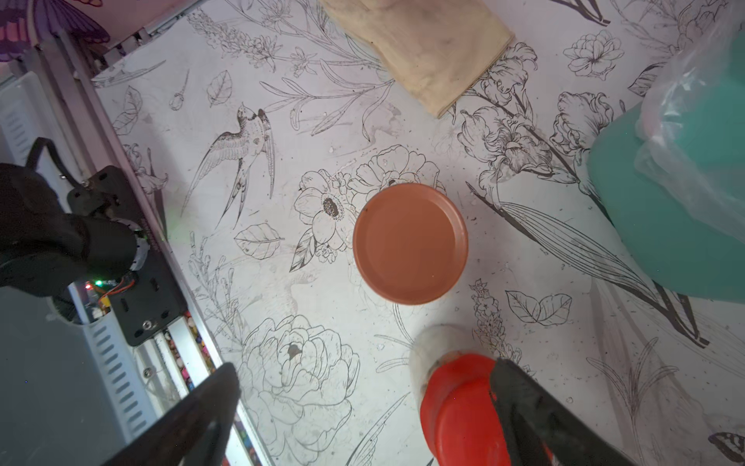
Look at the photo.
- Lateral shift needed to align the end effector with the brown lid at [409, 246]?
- Roughly 3.0 centimeters right for the brown lid at [409, 246].
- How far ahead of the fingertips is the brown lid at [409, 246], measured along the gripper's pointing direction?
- That'd be 9.8 centimeters.
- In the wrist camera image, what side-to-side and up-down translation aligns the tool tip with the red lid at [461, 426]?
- You'd go 5.3 centimeters right and 7.1 centimeters down.
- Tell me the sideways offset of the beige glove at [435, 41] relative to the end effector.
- About 8.1 centimeters right, I think.
